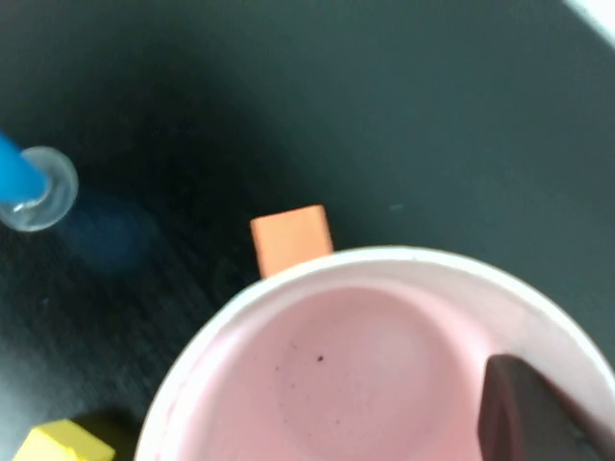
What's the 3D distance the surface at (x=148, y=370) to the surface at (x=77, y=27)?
9.2 inches
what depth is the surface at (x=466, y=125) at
14.3 inches
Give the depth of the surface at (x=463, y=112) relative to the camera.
14.3 inches
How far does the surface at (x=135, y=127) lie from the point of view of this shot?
14.9 inches
